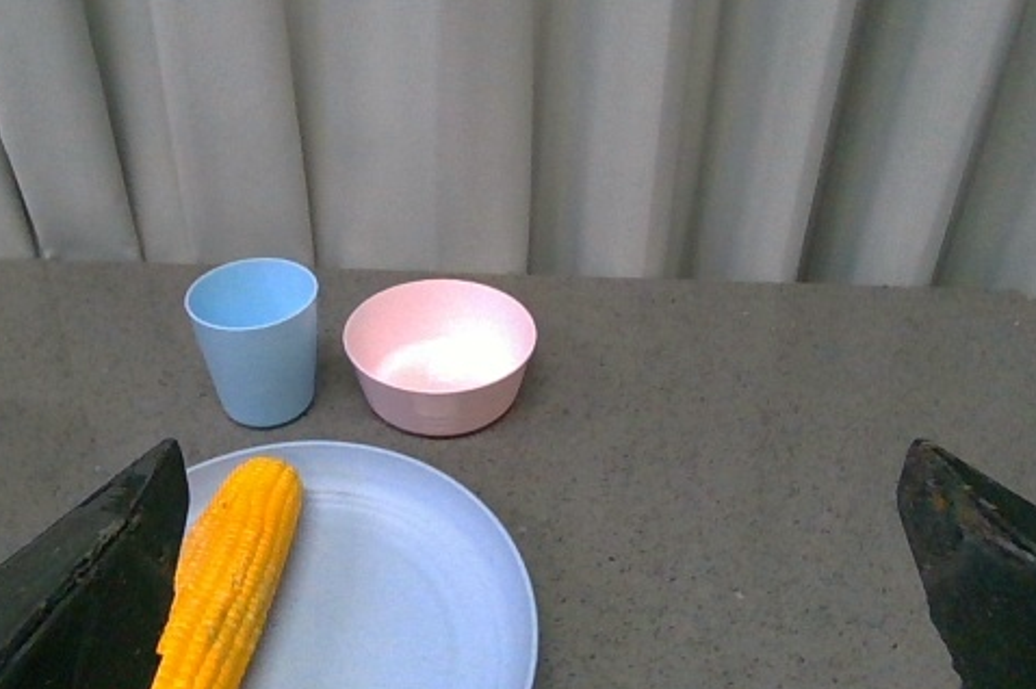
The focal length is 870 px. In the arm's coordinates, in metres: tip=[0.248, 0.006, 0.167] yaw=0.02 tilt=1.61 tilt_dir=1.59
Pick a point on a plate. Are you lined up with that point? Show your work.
Plate: pixel (412, 627)
Going straight down, the gripper lands: below the picture
Error right in the picture ≈ -0.036 m
Error up in the picture ≈ 0.199 m
Picture right, in the arm's axes = (cos(yaw), sin(yaw)) = (cos(0.02), sin(0.02)) = (1.000, 0.020)
Picture up, in the arm's axes = (-sin(yaw), cos(yaw)) = (-0.020, 1.000)
Move = error right · picture right + error up · picture up = -0.036 · (1.000, 0.020) + 0.199 · (-0.020, 1.000) = (-0.040, 0.198) m
Target = tip + move = (0.248, 0.006) + (-0.040, 0.198) = (0.208, 0.204) m
Length of the move = √((-0.040)² + 0.198²) = 0.202 m
Lined up (within 0.02 m)? 0.202 ≥ 0.02, so no
